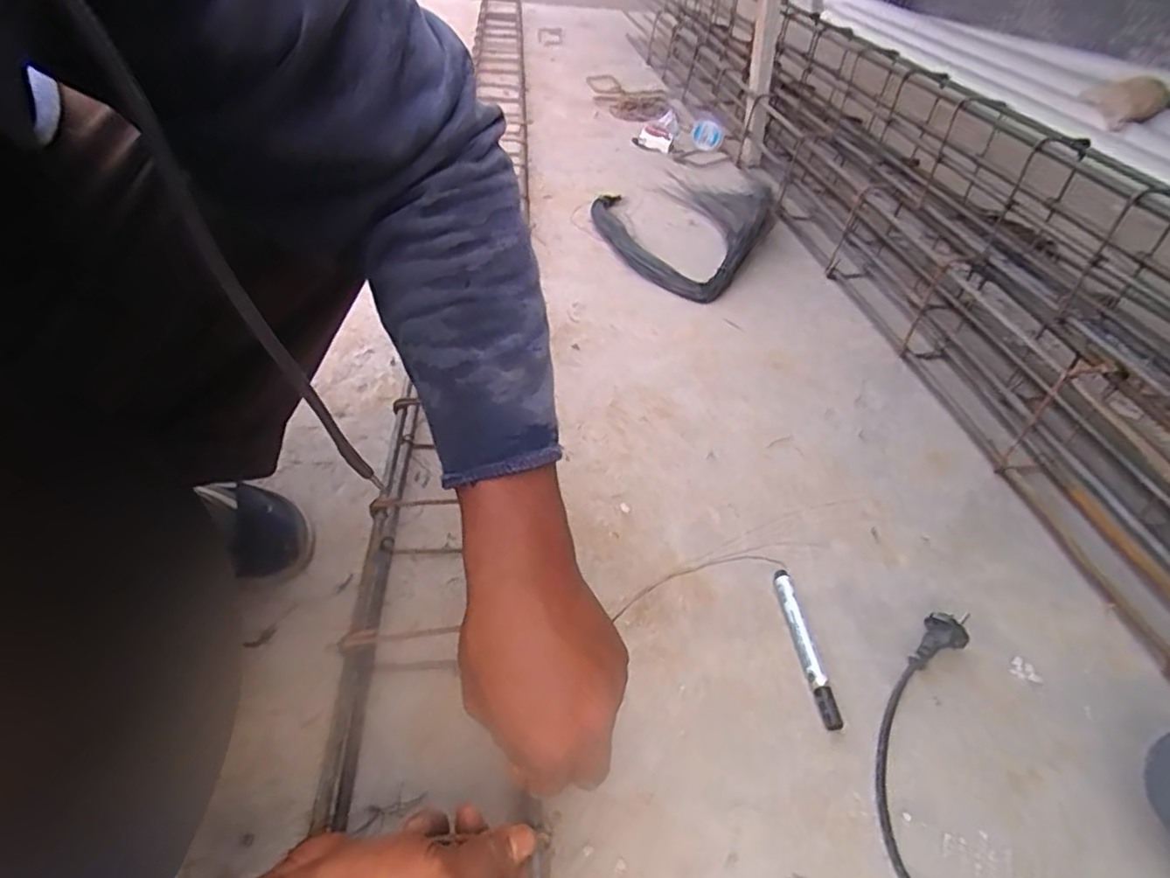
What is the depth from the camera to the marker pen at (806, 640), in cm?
55.5
